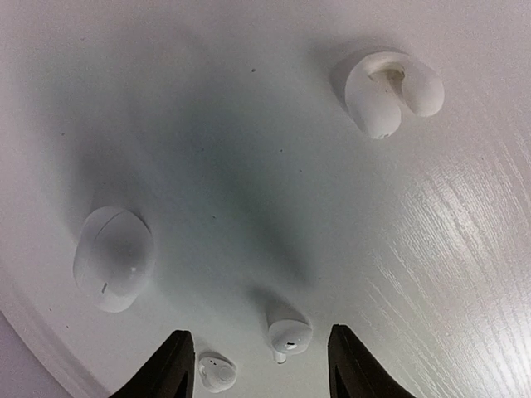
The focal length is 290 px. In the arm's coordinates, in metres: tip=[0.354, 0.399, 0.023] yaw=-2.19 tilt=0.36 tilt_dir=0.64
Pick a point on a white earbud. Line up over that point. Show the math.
White earbud: at (290, 334)
Spot straight below the gripper: (276, 306)
Gap right in the image ≈ 0.008 m
Gap up in the image ≈ -0.013 m
Image right, in the arm's axes = (cos(yaw), sin(yaw)) = (cos(-2.19), sin(-2.19)) = (-0.580, -0.814)
Image up, in the arm's axes = (-sin(yaw), cos(yaw)) = (0.814, -0.580)
Move = gap right × image right + gap up × image up = 0.008 × (-0.580, -0.814) + (-0.013) × (0.814, -0.580) = (-0.015, 0.001) m
Target = tip + move = (0.354, 0.399) + (-0.015, 0.001) = (0.339, 0.400) m
Distance to move = √((-0.015)² + 0.001²) = 0.015 m
Lined up before moving (within 0.02 m)? 0.015 < 0.02, so yes
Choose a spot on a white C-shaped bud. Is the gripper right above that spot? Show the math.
White C-shaped bud: at (392, 93)
Spot straight below the gripper: (276, 306)
Gap right in the image ≈ 0.034 m
Gap up in the image ≈ 0.085 m
Image right, in the arm's axes = (cos(yaw), sin(yaw)) = (cos(-2.19), sin(-2.19)) = (-0.580, -0.814)
Image up, in the arm's axes = (-sin(yaw), cos(yaw)) = (0.814, -0.580)
Move = gap right × image right + gap up × image up = 0.034 × (-0.580, -0.814) + 0.085 × (0.814, -0.580) = (0.049, -0.077) m
Target = tip + move = (0.354, 0.399) + (0.049, -0.077) = (0.403, 0.322) m
Distance to move = √(0.049² + (-0.077)²) = 0.091 m
Lined up (within 0.02 m)? 0.091 ≥ 0.02, so no
